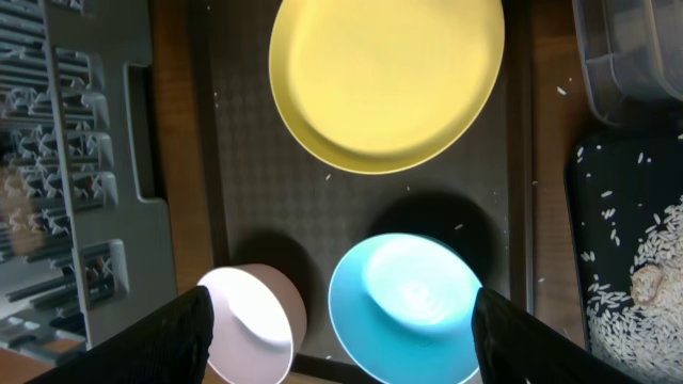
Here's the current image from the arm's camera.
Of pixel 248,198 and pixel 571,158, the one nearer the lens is pixel 571,158.
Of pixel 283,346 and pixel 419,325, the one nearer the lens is pixel 419,325.
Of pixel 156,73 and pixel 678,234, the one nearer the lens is pixel 678,234.
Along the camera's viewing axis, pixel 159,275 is 16 inches out.
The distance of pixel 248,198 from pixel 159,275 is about 6 inches.
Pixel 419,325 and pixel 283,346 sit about 6 inches from each other.
